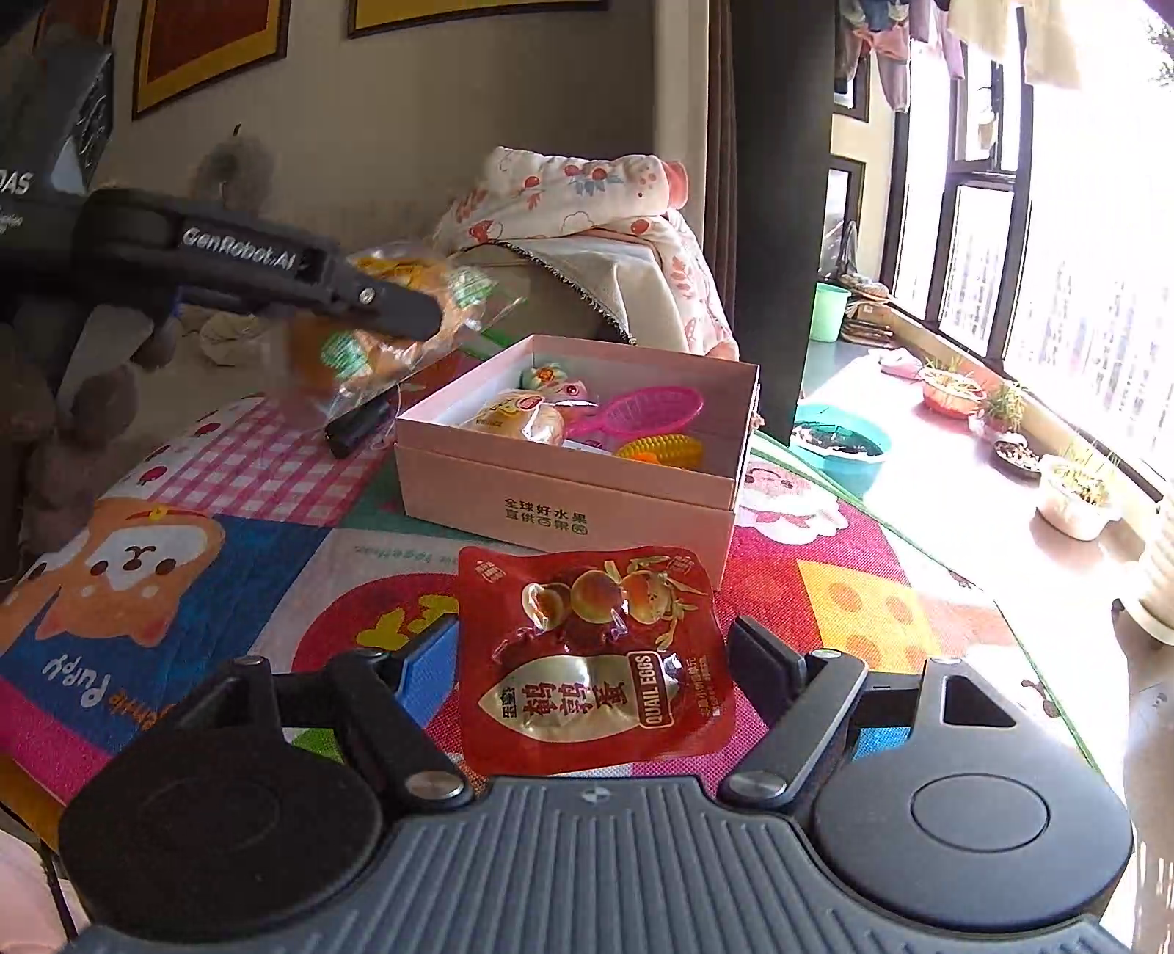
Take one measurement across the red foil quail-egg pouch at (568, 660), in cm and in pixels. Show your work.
True span ≈ 6.1 cm
Edge pixels: (458, 661), (725, 659)
Span in the image = sqrt((725 - 458)^2 + (661 - 659)^2) = 267 px
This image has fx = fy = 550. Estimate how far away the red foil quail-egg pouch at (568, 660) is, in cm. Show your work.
Distance from the camera = focal length * true span / span in the image = 550 * 6.1 / 267 = 12.6 cm
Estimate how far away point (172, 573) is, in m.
0.27
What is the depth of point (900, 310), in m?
3.07
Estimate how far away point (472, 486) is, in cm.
30.5
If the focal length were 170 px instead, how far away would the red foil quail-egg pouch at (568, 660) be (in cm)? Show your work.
Distance from the camera = focal length * true span / span in the image = 170 * 6.1 / 267 = 3.9 cm
